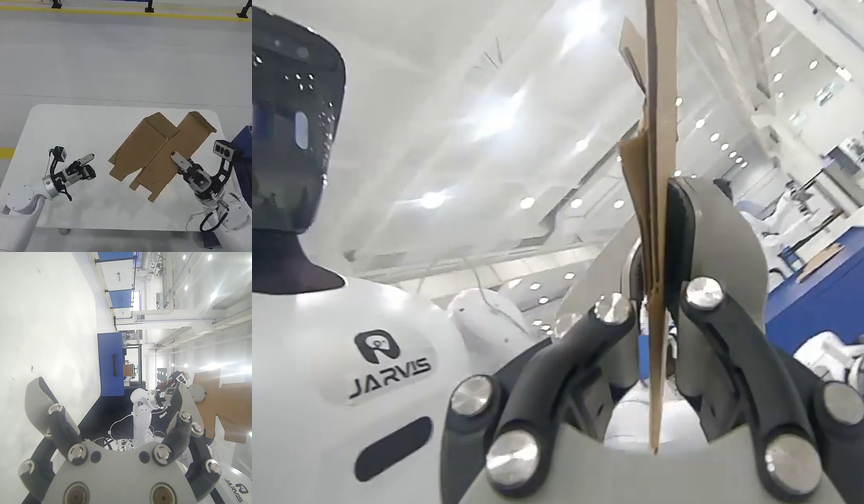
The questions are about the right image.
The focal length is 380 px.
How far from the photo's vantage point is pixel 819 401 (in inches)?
2.58

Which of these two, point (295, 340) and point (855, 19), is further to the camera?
point (855, 19)

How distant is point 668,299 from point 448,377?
1.040 ft

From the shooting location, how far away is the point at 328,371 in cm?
30.1

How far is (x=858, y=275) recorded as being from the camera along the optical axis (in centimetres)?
102.3

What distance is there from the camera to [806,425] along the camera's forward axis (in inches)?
2.37

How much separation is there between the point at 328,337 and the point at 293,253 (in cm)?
16.1

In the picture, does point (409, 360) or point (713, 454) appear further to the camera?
point (409, 360)

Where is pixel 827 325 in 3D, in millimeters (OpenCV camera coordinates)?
(841, 238, 1077)

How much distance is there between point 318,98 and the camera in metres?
0.445

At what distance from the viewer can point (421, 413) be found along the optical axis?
355 millimetres

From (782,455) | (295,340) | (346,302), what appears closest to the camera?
(782,455)

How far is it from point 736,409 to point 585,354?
32 millimetres

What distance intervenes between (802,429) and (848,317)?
1.308 metres

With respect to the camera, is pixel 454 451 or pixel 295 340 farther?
pixel 295 340

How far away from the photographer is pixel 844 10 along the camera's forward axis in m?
3.089

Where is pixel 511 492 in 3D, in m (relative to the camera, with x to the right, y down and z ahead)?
(-0.006, 0.035, 0.062)

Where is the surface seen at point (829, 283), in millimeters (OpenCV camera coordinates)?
(856, 108, 1077)

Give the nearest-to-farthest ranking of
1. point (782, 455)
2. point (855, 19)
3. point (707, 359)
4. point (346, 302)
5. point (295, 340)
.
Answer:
point (782, 455), point (707, 359), point (295, 340), point (346, 302), point (855, 19)

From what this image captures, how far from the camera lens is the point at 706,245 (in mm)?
100

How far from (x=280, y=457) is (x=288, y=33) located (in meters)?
0.386

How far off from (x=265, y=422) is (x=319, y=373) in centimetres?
3.9

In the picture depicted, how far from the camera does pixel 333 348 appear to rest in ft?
1.032
